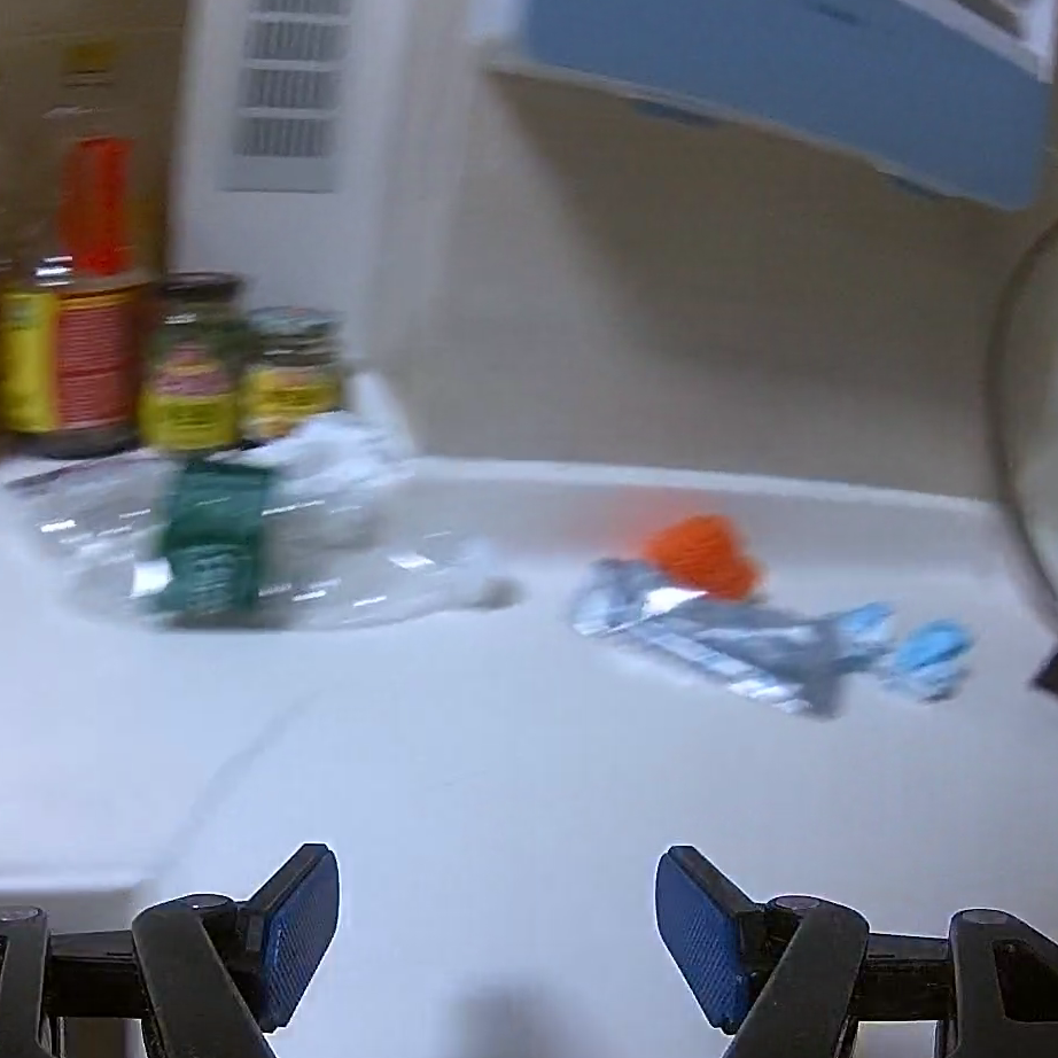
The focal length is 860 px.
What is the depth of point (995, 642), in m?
0.49
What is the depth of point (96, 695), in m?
0.33
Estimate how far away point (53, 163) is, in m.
0.44
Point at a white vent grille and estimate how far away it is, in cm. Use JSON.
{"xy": [285, 130], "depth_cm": 50.7}
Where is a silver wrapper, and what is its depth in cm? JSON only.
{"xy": [763, 653], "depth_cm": 40.9}
